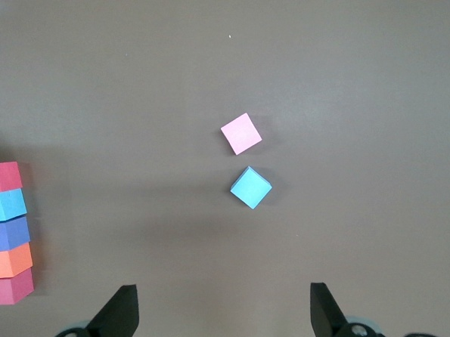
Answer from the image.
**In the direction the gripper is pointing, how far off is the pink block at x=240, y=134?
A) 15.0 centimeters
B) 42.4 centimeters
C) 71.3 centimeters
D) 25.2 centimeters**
B)

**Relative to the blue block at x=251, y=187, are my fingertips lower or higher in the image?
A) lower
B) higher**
A)

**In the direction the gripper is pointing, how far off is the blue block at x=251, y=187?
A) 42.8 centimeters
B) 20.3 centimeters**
A)

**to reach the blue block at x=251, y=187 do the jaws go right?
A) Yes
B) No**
A)

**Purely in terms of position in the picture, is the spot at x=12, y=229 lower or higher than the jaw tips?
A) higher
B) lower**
A)

